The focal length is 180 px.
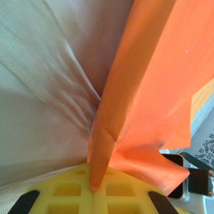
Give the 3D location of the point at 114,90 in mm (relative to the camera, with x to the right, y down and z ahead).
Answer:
(3, -7, 79)

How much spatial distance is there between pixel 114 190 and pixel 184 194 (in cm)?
12.3

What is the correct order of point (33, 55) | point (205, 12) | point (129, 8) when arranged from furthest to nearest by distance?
point (205, 12) > point (129, 8) > point (33, 55)

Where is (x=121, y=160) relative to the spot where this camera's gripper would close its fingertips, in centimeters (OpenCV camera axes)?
(1.7, 0.5, 3.7)

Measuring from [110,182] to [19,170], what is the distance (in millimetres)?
47

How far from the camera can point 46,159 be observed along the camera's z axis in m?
0.096

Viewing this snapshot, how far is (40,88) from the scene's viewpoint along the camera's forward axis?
7.0 centimetres

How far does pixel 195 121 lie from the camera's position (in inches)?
17.71

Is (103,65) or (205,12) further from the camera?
(205,12)

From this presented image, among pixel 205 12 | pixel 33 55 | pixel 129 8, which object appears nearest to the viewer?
pixel 33 55

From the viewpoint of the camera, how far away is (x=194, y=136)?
0.630 meters

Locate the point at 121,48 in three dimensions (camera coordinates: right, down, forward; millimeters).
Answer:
(6, -26, 80)

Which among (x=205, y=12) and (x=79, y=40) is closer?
(x=79, y=40)

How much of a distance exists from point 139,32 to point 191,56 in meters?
0.122

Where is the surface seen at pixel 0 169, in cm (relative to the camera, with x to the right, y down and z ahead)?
(-4.8, 2.9, 7.5)

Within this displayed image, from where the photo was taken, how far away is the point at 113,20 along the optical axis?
0.082 m

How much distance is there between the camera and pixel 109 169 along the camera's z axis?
8.2 centimetres

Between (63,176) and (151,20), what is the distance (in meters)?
0.075

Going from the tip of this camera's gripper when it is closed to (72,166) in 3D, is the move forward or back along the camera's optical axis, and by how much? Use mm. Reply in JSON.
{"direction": "forward", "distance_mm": 27}

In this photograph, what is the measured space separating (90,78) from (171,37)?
73 mm

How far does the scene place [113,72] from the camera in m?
0.082

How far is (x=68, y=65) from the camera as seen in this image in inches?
2.97

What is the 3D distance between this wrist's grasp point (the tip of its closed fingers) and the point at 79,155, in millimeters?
29

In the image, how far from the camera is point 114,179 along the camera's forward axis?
0.073 meters

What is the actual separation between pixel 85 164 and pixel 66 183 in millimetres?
18

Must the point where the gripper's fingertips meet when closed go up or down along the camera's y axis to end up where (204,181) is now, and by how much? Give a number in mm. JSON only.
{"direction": "down", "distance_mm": 34}

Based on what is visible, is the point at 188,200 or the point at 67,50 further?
the point at 188,200
